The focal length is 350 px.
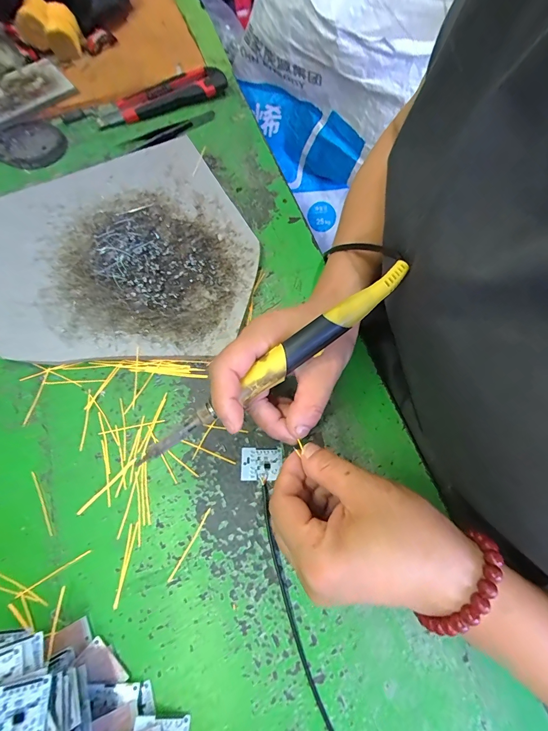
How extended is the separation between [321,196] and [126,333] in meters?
0.834

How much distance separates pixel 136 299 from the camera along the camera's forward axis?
0.320 metres

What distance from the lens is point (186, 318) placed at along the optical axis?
31.3 cm

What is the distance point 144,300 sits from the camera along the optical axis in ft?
1.046

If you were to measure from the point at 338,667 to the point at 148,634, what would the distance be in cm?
12.5

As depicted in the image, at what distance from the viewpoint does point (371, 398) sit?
0.965 feet

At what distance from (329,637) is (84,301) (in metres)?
0.331

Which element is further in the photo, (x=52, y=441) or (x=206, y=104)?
(x=206, y=104)

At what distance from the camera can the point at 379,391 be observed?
29.6 cm

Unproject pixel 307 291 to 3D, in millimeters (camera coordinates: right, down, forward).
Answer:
(33, -72, 338)

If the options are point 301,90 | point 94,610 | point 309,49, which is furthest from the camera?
point 301,90

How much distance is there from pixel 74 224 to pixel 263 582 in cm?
37.5

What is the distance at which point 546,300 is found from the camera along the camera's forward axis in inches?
5.86

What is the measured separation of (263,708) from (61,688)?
0.118 m

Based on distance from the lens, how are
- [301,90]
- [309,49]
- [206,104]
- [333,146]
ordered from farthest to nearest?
1. [333,146]
2. [301,90]
3. [309,49]
4. [206,104]

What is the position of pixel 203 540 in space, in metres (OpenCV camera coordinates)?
(-0.051, 0.127, 0.250)

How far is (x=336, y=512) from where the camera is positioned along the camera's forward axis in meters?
0.195

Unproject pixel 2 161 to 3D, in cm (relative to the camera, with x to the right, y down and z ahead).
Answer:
(-32.1, -24.1, 40.9)

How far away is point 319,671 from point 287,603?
0.041 m

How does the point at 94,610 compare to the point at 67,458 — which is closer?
the point at 94,610

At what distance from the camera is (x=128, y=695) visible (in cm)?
21.2

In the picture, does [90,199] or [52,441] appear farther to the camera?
[90,199]

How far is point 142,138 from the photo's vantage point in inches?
16.66
